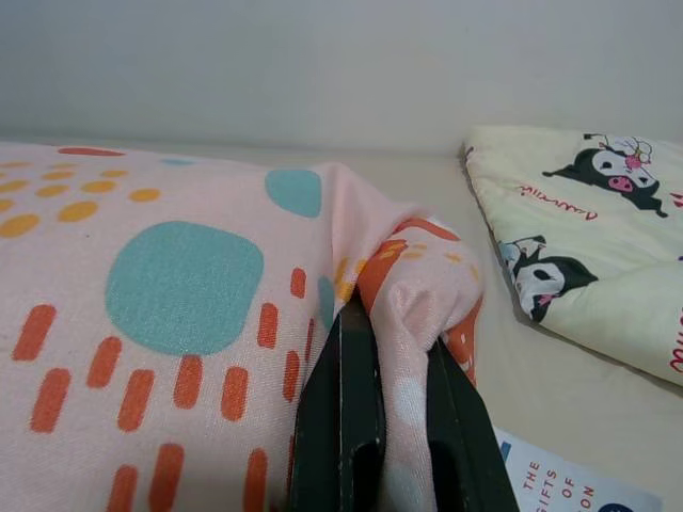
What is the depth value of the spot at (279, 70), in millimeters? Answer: 871mm
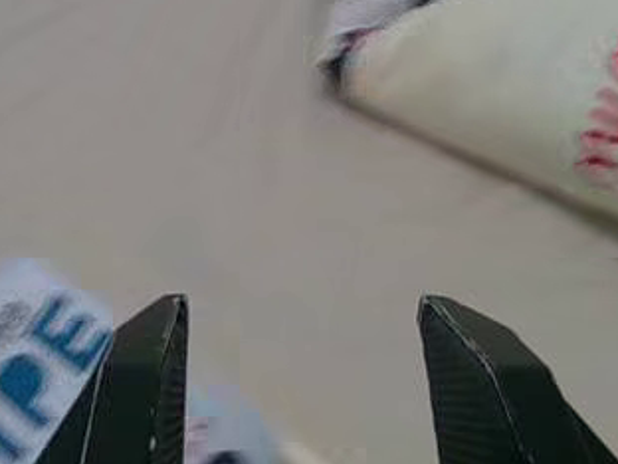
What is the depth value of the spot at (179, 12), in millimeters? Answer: 571mm
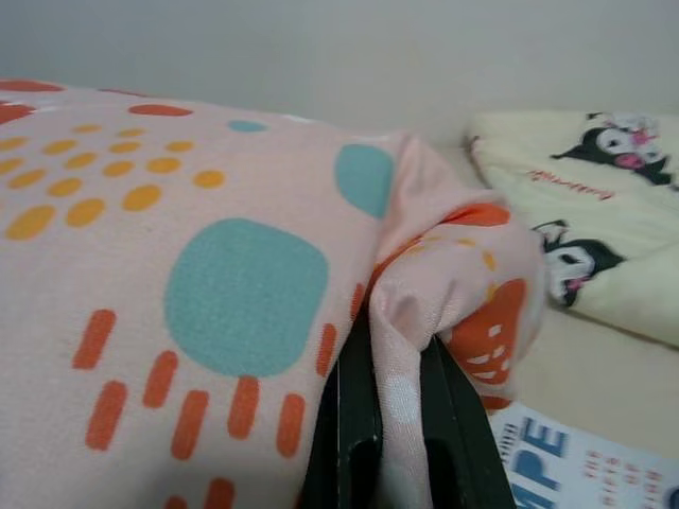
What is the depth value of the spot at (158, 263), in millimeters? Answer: 71mm
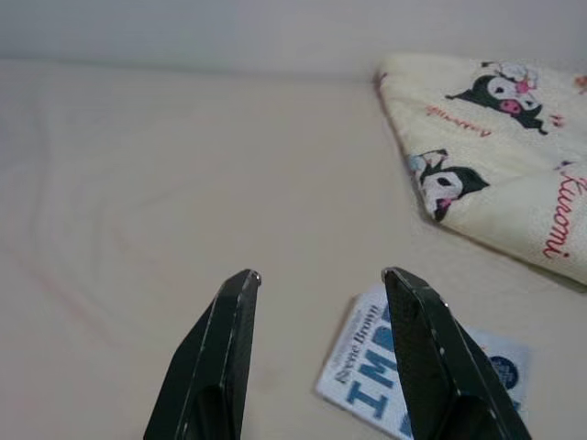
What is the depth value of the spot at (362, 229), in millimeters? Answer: 582mm
